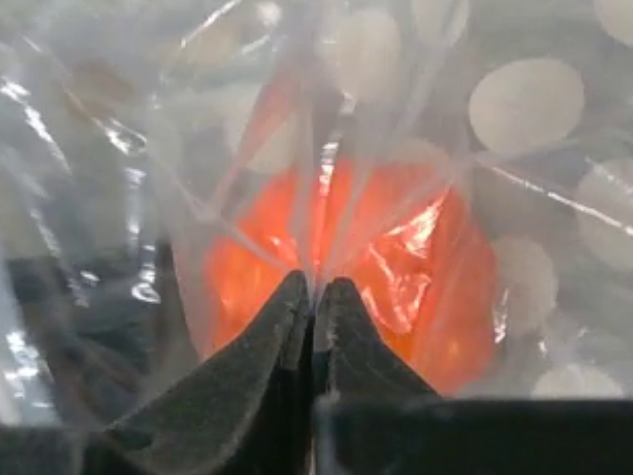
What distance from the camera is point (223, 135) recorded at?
0.274m

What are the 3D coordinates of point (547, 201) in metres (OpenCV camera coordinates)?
(0.071, -0.011, 0.245)

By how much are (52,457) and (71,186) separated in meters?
0.264

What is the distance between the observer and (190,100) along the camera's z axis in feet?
0.924

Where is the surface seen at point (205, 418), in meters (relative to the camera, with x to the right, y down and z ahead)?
(-0.011, 0.018, 0.083)

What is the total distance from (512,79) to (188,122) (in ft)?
0.361

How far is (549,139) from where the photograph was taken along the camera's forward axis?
246 mm

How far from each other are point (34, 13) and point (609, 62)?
205 mm

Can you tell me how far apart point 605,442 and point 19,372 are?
0.206m

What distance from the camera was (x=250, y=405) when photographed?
0.086 metres

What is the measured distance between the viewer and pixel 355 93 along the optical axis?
0.255 meters

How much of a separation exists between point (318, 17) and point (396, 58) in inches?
1.30

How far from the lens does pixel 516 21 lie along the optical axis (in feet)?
0.825

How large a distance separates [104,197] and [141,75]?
4.5 cm

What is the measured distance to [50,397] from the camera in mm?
214

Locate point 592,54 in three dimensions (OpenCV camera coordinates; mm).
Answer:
(87, -57, 248)

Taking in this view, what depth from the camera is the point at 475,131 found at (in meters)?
0.247

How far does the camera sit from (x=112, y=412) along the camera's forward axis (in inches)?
8.53
